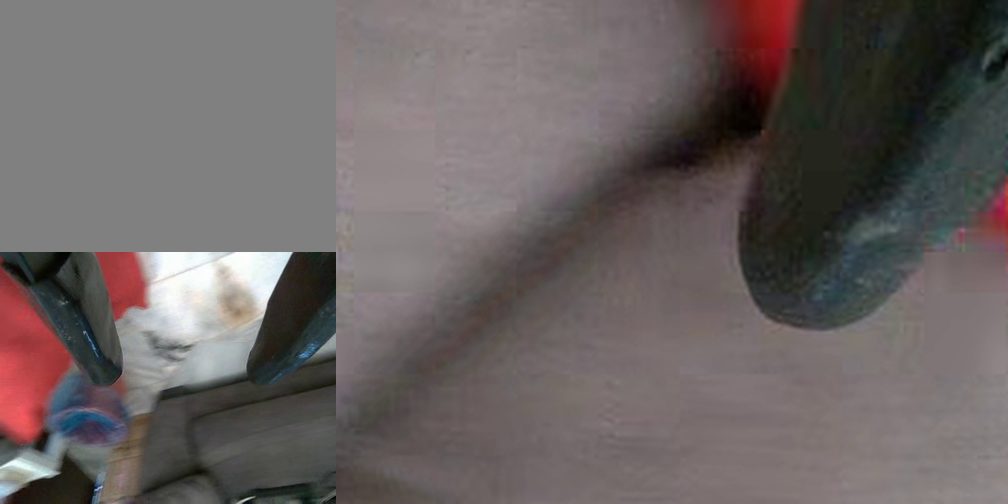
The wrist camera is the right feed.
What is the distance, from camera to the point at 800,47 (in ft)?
0.308

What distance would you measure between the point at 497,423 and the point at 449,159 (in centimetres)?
6.4

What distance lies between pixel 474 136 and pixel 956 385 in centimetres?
12.5

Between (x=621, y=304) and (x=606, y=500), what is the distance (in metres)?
0.046

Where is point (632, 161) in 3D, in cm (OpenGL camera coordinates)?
(-1.1, 2.3, -26.3)

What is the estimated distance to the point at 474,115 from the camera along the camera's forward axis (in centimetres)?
23.6

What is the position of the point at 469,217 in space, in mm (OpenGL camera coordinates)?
(-51, 8, -248)

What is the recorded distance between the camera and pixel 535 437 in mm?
230

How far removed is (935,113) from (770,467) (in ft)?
0.538

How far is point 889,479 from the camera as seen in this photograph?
0.228 meters

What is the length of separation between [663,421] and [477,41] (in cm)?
9.6

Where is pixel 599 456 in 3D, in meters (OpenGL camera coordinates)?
(-0.017, -0.047, -0.227)

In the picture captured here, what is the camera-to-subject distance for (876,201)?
7.9 centimetres

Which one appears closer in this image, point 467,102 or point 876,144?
point 876,144

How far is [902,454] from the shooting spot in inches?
9.04

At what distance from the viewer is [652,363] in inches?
9.10

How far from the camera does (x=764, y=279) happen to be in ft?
0.333

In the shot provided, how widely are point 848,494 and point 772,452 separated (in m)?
0.019

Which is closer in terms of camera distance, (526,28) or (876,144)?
(876,144)

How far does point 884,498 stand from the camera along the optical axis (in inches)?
8.96
